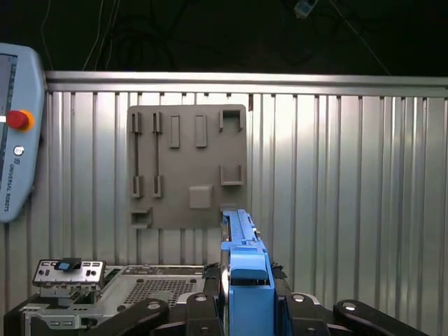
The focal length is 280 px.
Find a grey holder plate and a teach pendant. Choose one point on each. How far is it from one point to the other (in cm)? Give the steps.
Grey holder plate: at (187, 169), depth ≈ 48.7 cm
Teach pendant: at (17, 140), depth ≈ 45.3 cm
Gap across the image ≈ 28.1 cm
Depth gap = 48.7 - 45.3 = 3.4 cm
Straight-line distance = √(gap across the image² + depth gap²) = √(28.1² + 3.4²) = 28.3 cm
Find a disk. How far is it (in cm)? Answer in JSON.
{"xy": [244, 260], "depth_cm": 13.2}
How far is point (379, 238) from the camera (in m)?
0.503
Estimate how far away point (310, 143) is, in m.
0.499
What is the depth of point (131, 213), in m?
0.451
